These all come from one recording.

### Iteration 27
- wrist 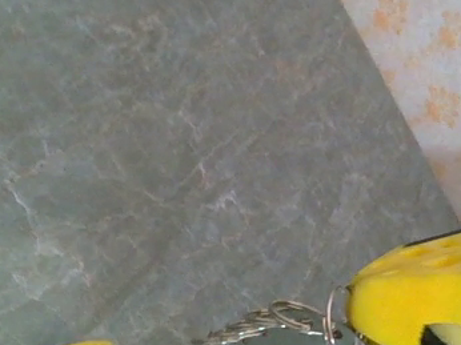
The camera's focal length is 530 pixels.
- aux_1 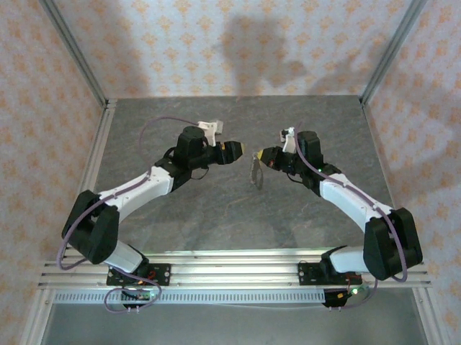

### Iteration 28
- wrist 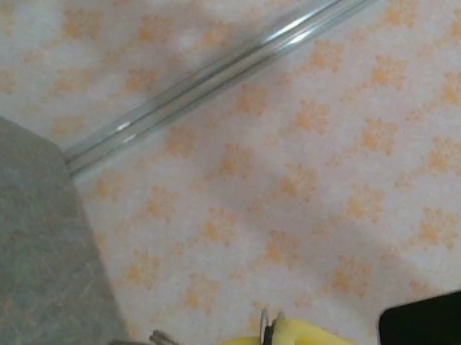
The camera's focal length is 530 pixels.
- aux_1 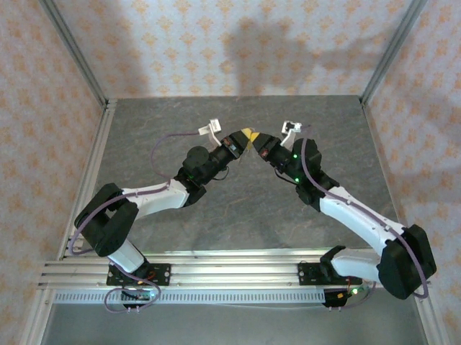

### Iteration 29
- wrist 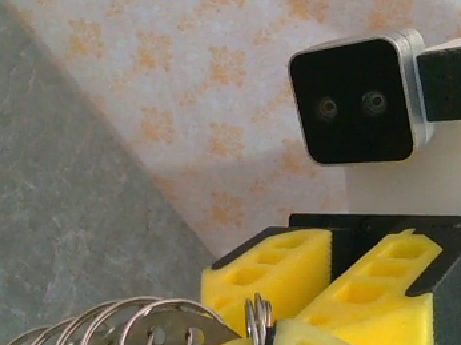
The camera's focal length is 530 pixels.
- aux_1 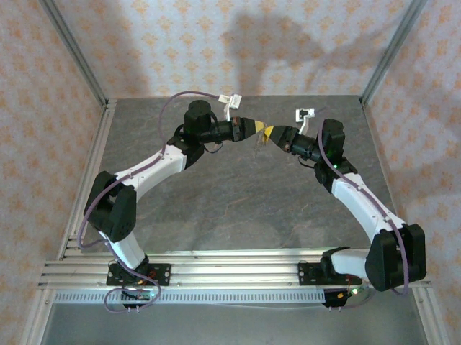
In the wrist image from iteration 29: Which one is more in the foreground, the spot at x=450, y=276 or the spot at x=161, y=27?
spot at x=450, y=276

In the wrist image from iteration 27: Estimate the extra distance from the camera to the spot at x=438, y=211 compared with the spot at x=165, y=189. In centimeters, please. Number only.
24.7

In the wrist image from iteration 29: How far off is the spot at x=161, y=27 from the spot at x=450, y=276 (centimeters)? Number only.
57.7

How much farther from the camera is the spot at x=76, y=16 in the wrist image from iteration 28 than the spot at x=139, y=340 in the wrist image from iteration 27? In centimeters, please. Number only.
28.5

